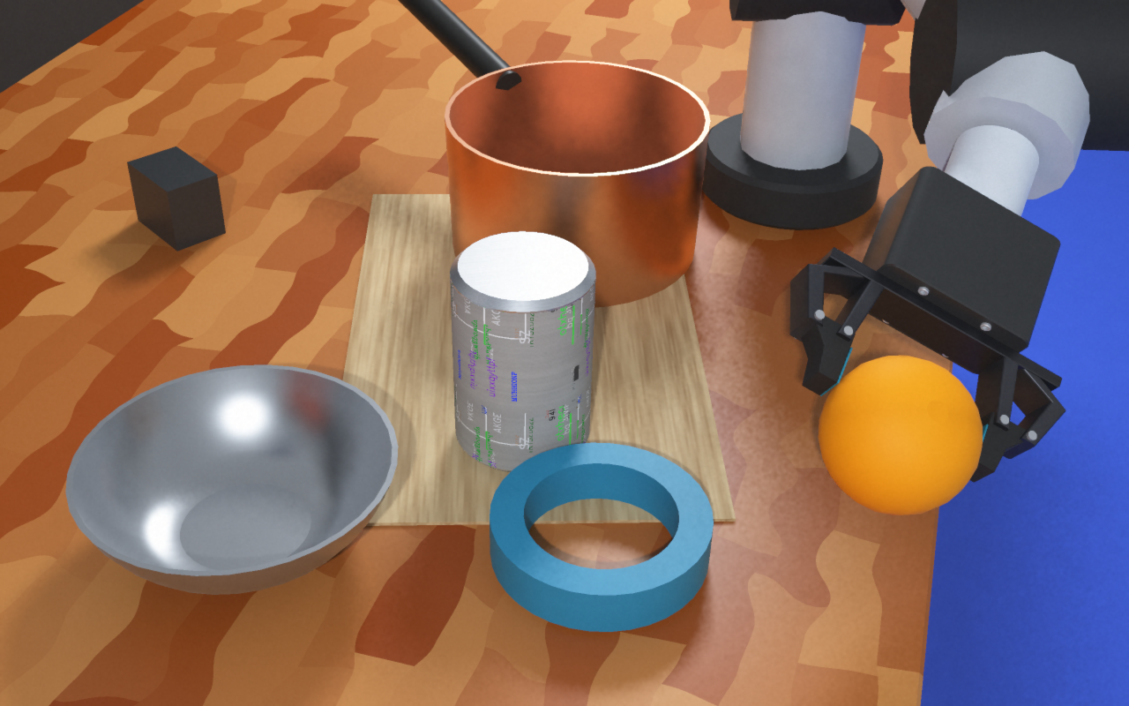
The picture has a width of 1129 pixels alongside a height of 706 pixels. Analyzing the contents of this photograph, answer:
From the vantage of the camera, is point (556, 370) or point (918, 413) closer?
point (918, 413)

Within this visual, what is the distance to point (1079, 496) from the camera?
1.949 metres

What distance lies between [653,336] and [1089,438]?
4.823 ft

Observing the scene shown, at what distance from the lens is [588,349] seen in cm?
68.3

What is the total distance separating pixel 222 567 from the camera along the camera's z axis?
63.9 cm

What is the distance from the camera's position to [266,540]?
655 millimetres

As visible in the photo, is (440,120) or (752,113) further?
(440,120)

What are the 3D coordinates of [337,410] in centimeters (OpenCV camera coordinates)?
(-11.9, 3.0, 69.2)

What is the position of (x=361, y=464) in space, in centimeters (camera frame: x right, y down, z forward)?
(-10.4, 5.7, 67.5)

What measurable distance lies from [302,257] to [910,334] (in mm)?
426

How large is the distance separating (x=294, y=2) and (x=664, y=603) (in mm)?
842

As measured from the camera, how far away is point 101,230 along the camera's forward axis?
0.907 metres

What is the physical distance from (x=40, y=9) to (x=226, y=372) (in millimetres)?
574

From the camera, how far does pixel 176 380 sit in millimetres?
689

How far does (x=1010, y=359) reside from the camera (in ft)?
2.031

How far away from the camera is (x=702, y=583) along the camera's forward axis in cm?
64.1

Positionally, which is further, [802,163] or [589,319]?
[802,163]
